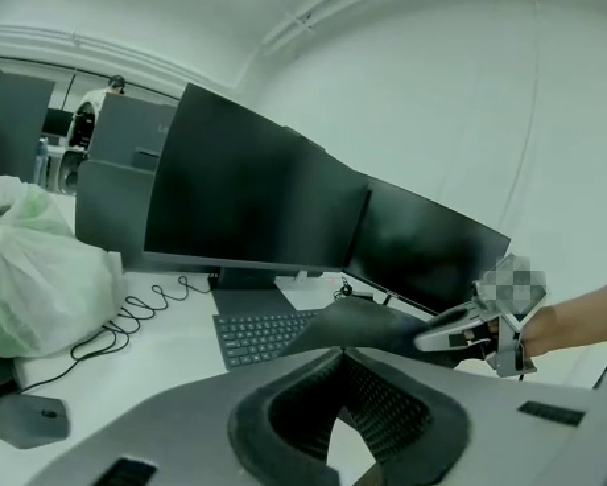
estimated depth of point (300, 230) (meters) = 0.519
depth to point (231, 218) (meters) = 0.412
measured depth of point (202, 147) (meters) = 0.338
lens-to-point (498, 205) distance (meters) = 0.523
line length point (498, 205) to point (453, 398) (meters) = 0.845
distance camera to point (453, 398) (meters) = 0.045
closer one (point (355, 241), point (219, 223)) = point (219, 223)
